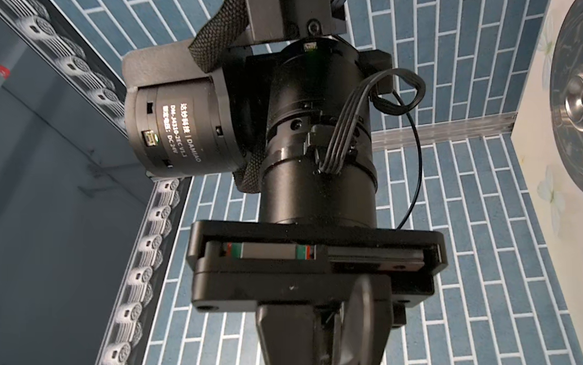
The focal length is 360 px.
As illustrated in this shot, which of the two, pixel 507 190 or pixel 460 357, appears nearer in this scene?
pixel 460 357

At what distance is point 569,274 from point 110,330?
34.29 inches

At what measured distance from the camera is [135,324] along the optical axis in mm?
784

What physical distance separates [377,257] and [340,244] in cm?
1.3

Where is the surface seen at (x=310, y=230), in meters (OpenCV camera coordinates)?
(0.007, 0.015, 0.116)

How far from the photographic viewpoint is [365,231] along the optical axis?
0.118 m

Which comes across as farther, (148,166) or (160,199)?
(160,199)

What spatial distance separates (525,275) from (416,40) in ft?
1.521

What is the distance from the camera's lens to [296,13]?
0.155m

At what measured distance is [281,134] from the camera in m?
0.150

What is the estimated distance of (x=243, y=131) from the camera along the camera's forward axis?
0.601ft

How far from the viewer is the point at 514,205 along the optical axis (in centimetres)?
66.5

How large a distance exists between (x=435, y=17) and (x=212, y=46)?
0.557 m

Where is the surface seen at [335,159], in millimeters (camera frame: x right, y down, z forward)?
(18, -8, 136)

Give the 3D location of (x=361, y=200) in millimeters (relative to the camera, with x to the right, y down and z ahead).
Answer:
(28, 7, 136)

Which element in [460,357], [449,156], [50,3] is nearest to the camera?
[460,357]

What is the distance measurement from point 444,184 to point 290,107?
26.77 inches

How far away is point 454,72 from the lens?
2.225ft

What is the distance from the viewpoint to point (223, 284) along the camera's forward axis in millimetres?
105

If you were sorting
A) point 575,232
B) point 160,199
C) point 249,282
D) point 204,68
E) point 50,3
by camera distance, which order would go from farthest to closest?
point 160,199
point 50,3
point 575,232
point 204,68
point 249,282

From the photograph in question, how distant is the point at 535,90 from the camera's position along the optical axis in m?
0.582

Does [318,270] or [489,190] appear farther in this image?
[489,190]

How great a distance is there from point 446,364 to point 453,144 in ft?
1.453
